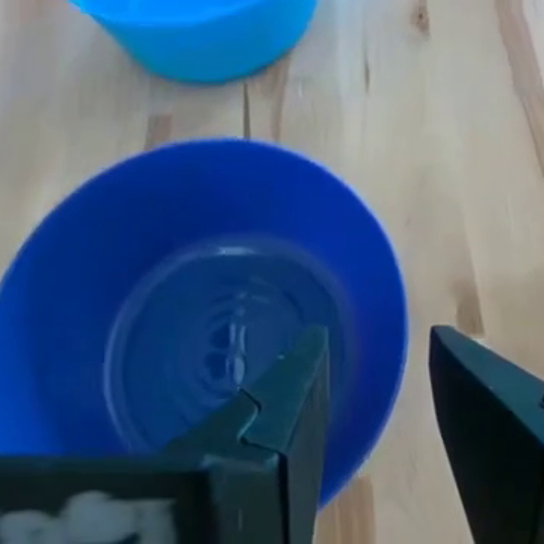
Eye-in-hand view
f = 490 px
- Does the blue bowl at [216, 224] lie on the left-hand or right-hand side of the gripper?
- Left
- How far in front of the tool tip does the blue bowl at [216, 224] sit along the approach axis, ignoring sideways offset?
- 77 mm
